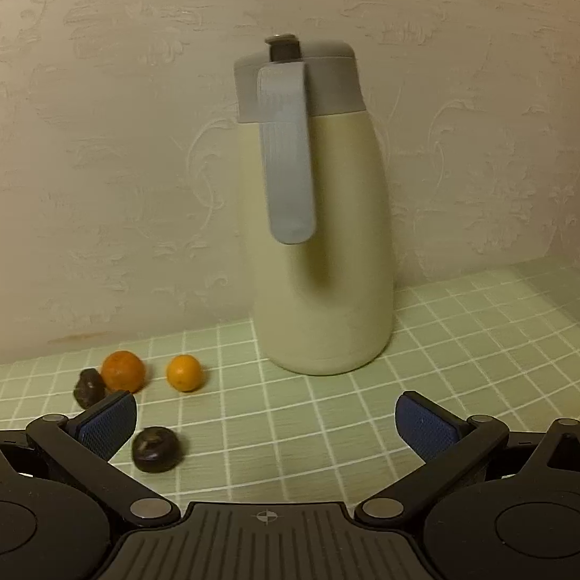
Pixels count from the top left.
**Question:** Answer with the object that is smaller in real life, the dark fruit located at (157, 450) or the tall cream thermos jug.
**Answer:** The dark fruit.

**Question:** Which side of the image would the small orange located at (122, 371) move toward on its way to the tall cream thermos jug, the left or the right?
**Answer:** Right.

**Question:** When the dark fruit located at (157, 450) is moved to the tall cream thermos jug, does it go right or left in the photo?
**Answer:** Right.

